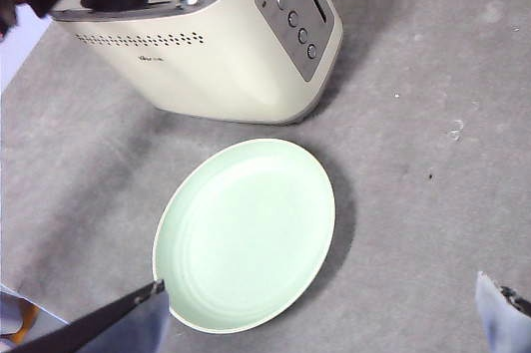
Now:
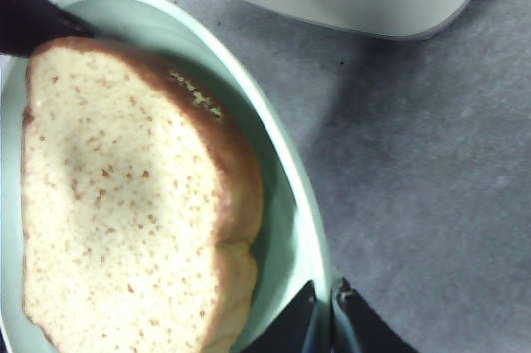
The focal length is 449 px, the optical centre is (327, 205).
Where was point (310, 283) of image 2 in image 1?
moved
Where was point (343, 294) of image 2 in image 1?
on the gripper
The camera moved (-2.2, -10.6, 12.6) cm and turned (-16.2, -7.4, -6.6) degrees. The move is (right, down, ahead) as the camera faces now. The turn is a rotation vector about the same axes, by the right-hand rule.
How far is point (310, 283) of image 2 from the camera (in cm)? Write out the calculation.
In image 1: it moved, so can't triangulate
Estimated depth ≈ 12.5 cm
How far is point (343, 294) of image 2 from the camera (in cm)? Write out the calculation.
In image 1: it moves with the camera, so can't triangulate
Estimated depth ≈ 11.8 cm
